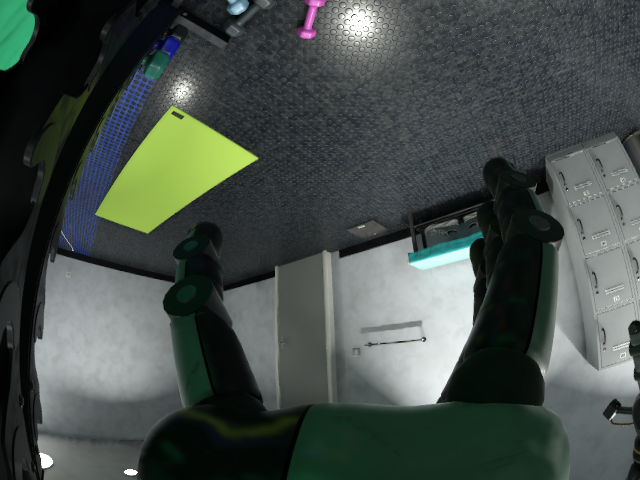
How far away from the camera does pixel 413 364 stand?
2239mm

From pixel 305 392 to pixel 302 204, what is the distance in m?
2.10

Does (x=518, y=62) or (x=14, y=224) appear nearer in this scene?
(x=14, y=224)

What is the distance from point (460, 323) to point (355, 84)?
196.7 centimetres

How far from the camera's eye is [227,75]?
3.361ft

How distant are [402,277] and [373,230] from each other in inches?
20.75

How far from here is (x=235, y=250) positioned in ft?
10.11

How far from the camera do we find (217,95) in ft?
3.69

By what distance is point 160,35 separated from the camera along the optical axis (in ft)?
1.76

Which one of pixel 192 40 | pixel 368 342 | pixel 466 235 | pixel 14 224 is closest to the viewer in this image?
pixel 14 224

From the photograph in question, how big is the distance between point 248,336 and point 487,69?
4163mm

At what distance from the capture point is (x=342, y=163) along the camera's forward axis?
168.7 centimetres

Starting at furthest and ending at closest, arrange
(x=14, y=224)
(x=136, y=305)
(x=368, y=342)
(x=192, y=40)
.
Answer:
(x=136, y=305)
(x=368, y=342)
(x=192, y=40)
(x=14, y=224)

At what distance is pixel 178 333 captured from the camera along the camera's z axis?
78 millimetres

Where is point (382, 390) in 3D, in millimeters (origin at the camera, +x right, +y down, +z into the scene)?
(594, 1431, 2356)

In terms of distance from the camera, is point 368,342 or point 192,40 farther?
point 368,342

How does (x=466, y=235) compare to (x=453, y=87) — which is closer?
(x=453, y=87)

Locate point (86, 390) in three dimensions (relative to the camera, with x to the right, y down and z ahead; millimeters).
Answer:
(-3244, 2091, 2522)

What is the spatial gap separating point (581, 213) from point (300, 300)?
291.5 centimetres

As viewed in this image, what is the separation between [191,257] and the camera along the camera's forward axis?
11.3cm

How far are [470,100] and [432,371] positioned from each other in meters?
2.08

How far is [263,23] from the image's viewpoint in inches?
31.95

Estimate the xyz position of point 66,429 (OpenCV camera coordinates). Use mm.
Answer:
(-3463, 2588, 2038)
